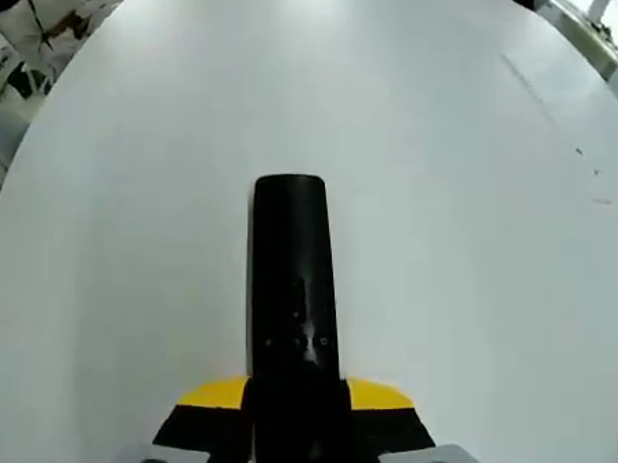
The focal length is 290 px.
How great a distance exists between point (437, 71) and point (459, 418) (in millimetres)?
279

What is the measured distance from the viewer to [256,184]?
0.150 meters

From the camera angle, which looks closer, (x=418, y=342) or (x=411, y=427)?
(x=411, y=427)

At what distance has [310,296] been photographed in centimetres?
11.9

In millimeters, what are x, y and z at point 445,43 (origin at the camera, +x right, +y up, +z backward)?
(163, 219, -261)

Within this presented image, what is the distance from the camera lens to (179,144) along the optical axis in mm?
173

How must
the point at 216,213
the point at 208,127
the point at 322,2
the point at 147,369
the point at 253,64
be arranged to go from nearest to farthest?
the point at 147,369 < the point at 216,213 < the point at 208,127 < the point at 253,64 < the point at 322,2

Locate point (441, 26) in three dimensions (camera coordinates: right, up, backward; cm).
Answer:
(17.8, 26.9, -28.4)

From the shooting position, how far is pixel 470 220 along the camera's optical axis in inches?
6.40

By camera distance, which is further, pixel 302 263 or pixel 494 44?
pixel 494 44

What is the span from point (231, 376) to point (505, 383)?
151 mm

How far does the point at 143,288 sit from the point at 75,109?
0.205 metres

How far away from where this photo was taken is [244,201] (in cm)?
15.8

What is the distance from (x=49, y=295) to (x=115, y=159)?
10.4cm

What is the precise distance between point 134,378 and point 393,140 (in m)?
0.210

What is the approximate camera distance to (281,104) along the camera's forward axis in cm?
19.2

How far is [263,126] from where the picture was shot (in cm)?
18.2

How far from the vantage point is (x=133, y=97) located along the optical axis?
0.639 feet

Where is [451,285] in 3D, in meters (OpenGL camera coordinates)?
(0.078, -0.029, -0.145)

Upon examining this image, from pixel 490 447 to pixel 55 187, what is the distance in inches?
13.23

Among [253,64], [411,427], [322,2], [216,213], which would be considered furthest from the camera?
[322,2]

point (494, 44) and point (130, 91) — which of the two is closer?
point (130, 91)

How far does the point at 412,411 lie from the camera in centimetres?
7.5
